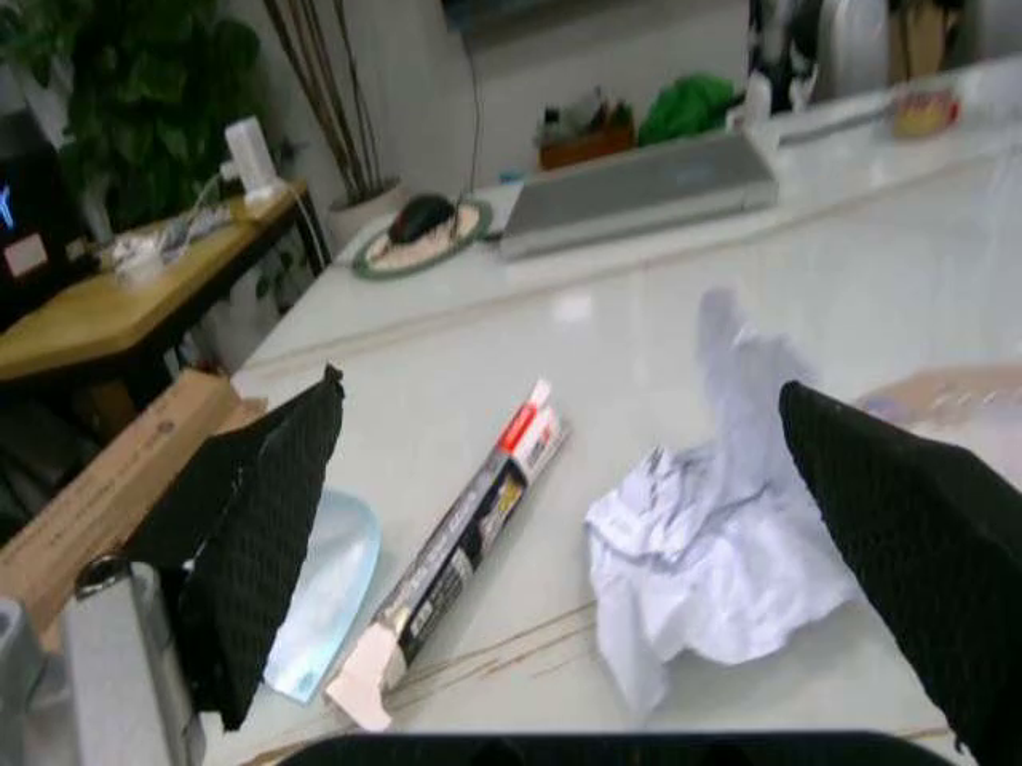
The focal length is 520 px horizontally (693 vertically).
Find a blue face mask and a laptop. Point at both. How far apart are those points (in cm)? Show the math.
Blue face mask: pixel (342, 554), depth ≈ 34.4 cm
Laptop: pixel (679, 182), depth ≈ 61.1 cm
Difference across the image ≈ 40.9 cm
Depth difference = 61.1 - 34.4 = 26.7 cm
Total distance = √(difference across the image² + depth difference²) = √(40.9² + 26.7²) = 48.8 cm
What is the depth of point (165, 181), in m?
2.150
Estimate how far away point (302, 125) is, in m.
2.594
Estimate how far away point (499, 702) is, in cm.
24.9
